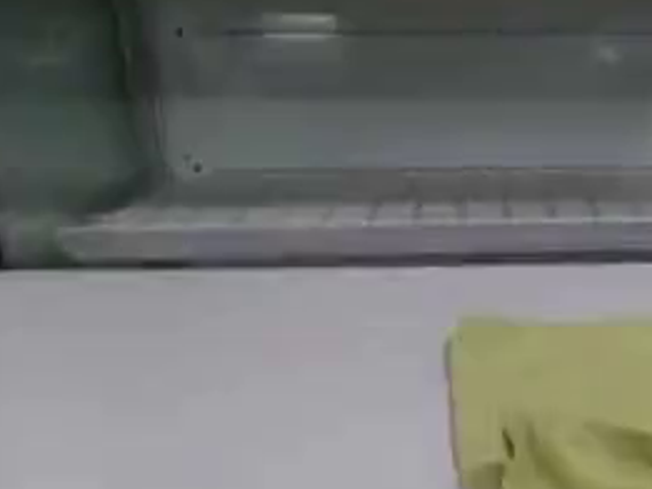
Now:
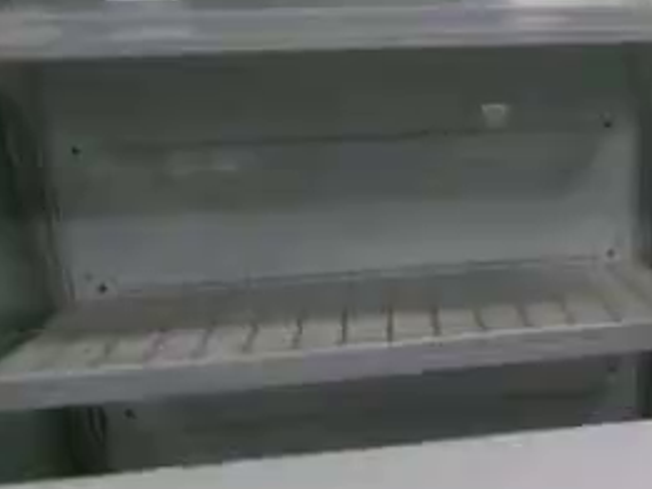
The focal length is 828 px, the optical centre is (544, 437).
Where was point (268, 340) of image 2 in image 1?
[348, 214]
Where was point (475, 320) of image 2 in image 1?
[545, 210]
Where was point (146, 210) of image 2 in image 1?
[242, 95]
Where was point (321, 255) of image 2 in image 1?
[404, 150]
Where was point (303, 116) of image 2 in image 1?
[396, 7]
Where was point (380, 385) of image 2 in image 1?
hidden
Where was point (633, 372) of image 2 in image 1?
out of view
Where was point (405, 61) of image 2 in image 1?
out of view
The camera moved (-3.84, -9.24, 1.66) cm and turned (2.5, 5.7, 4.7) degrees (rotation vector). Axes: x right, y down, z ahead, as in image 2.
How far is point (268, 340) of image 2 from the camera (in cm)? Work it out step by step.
Match in image 1: (348, 214)
Lens distortion: small
Corrected for the turn = (348, 214) rotated by (-2.5, -5.7, -4.7) degrees = (245, 267)
Parallax in y = 267 − 340 = -73 px
Pixels from centre = 267 − 437 = -170 px
Depth = (focal length × move down − pixels from centre × move ahead) ÷ parallax = (828 × (-9.24) − (-170) × 1.66) ÷ (-73) = (-7650.72 − (-282.2)) ÷ (-73) = -7368.52 ÷ (-73) = 100.9 cm
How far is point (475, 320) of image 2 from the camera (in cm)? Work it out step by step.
Match in image 1: (545, 210)
Lens distortion: small
Corrected for the turn = (545, 210) rotated by (-2.5, -5.7, -4.7) degrees = (446, 251)
Parallax in y = 251 − 320 = -69 px
Pixels from centre = 251 − 437 = -186 px
Depth = (focal length × move down − pixels from centre × move ahead) ÷ parallax = (828 × (-9.24) − (-186) × 1.66) ÷ (-69) = (-7650.72 − (-308.76)) ÷ (-69) = -7341.96 ÷ (-69) = 106.4 cm
